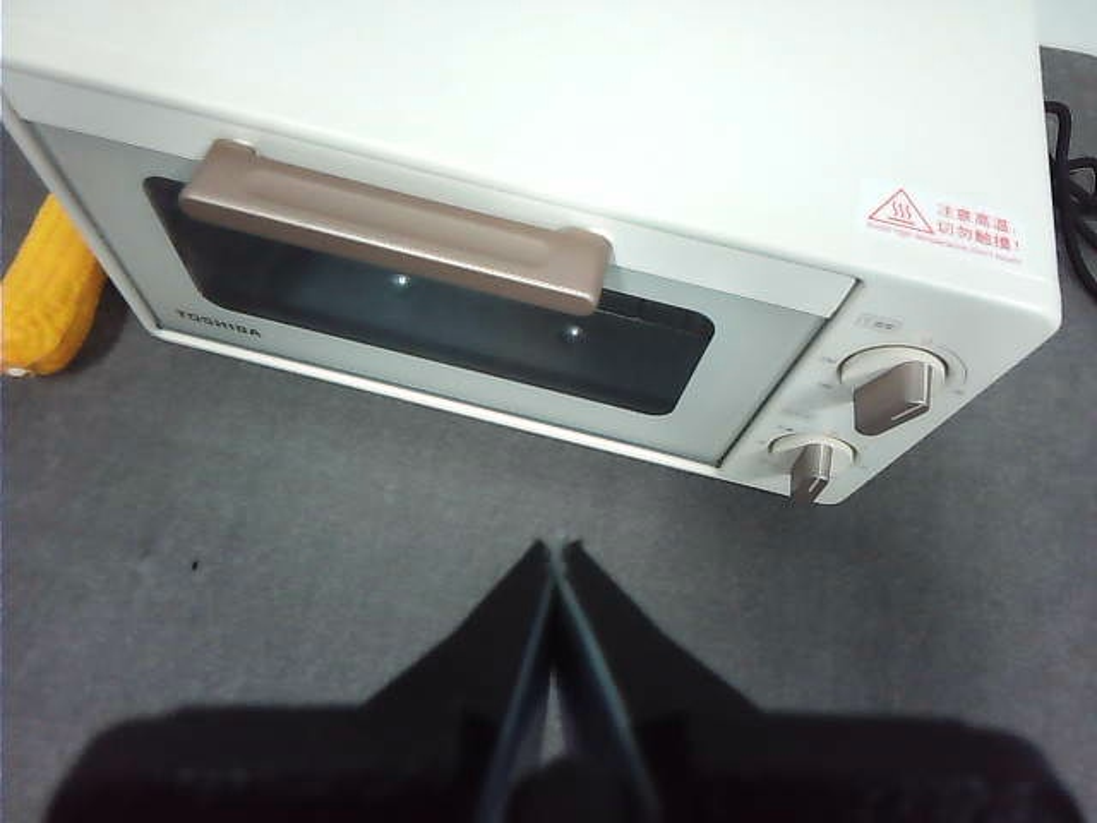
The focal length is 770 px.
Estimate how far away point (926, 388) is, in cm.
27.2
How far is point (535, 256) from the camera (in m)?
0.242
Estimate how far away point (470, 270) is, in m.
0.238
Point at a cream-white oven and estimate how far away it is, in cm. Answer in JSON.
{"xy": [710, 239], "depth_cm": 24.2}
